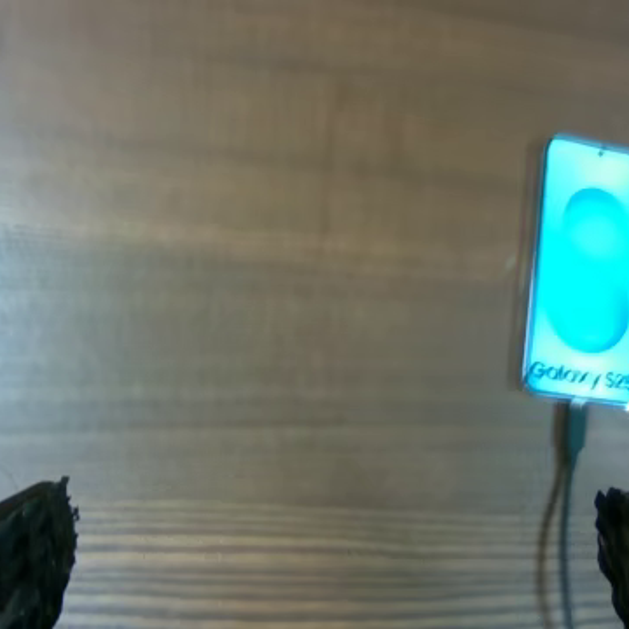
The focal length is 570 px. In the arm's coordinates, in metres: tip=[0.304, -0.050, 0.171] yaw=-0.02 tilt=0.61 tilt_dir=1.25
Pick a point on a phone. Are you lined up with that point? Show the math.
Phone: pixel (586, 315)
Going straight down, the gripper lands at: (268, 430)
Offset right in the picture: about 0.174 m
Offset up in the picture: about 0.062 m
Picture right, in the arm's axes = (cos(yaw), sin(yaw)) = (cos(-0.02), sin(-0.02)) = (1.000, -0.020)
Picture up, in the arm's axes = (-sin(yaw), cos(yaw)) = (0.020, 1.000)
Move = offset right * picture right + offset up * picture up = 0.174 * (1.000, -0.020) + 0.062 * (0.020, 1.000) = (0.175, 0.059) m
Goal = tip + move = (0.304, -0.050) + (0.175, 0.059) = (0.479, 0.009) m
Distance to move = sqrt(0.175^2 + 0.059^2) = 0.185 m
Lined up (within 0.02 m)? 0.185 >= 0.02, so no
